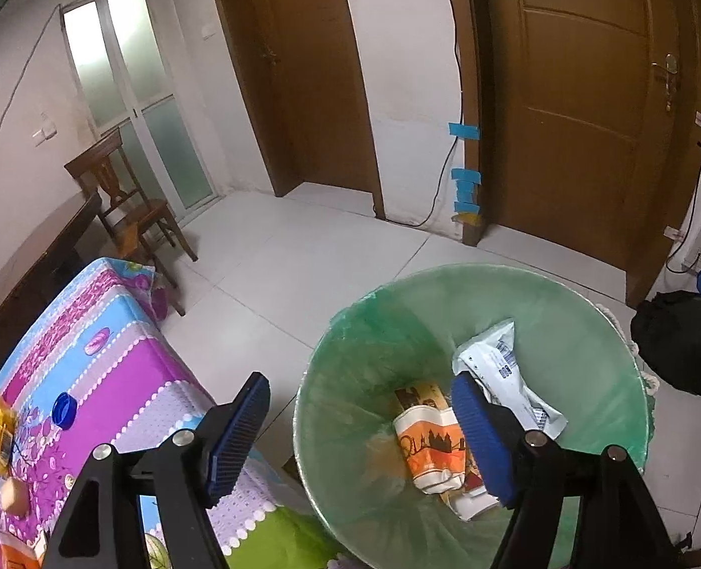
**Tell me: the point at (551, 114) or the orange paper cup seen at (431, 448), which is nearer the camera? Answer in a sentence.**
Between the orange paper cup seen at (431, 448) and the point at (551, 114), the nearer to the camera turns out to be the orange paper cup seen at (431, 448).

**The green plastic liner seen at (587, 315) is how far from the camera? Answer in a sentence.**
From where the picture was taken, the green plastic liner seen at (587, 315) is about 18.4 centimetres away.

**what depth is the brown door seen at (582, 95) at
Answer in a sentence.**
From the viewpoint of this photo, the brown door seen at (582, 95) is 69.1 centimetres away.

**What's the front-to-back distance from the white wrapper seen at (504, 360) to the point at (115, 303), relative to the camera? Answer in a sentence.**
Depth-wise, the point at (115, 303) exceeds the white wrapper seen at (504, 360) by 4.7 centimetres.

